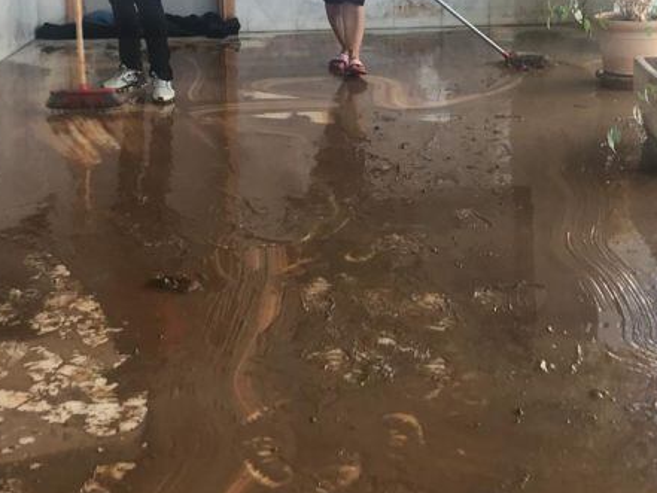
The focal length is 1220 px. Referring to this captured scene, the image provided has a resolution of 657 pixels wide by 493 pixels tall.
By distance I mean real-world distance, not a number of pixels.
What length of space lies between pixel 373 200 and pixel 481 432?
1.61 m

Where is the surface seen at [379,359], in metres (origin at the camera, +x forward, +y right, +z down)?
(2.91, 0.12, 0.26)

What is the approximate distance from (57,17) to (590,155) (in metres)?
3.91

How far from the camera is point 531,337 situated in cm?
304

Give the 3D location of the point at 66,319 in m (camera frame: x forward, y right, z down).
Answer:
(3.19, -0.67, 0.18)

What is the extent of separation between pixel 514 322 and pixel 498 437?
24.2 inches

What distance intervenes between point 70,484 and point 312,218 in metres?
1.66

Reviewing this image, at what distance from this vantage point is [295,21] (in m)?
7.44

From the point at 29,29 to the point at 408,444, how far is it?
531cm

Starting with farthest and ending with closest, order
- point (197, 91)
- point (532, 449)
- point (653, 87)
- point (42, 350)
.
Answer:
1. point (197, 91)
2. point (653, 87)
3. point (42, 350)
4. point (532, 449)

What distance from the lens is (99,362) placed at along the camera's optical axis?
293 cm

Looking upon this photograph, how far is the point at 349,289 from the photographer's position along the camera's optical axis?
3334 mm

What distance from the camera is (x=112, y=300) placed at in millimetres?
3303

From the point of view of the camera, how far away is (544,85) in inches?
231

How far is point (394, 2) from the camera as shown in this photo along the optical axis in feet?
24.6

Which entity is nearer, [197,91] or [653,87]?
[653,87]

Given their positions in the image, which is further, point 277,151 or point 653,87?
point 277,151

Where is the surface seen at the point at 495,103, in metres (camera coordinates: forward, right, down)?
(5.48, 0.76, -0.65)

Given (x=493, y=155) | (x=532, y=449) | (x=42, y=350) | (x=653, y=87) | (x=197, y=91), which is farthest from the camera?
(x=197, y=91)

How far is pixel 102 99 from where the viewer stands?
5.43m

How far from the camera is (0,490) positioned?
2.39 meters

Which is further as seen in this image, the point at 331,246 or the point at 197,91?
the point at 197,91

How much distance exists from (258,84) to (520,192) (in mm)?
2143
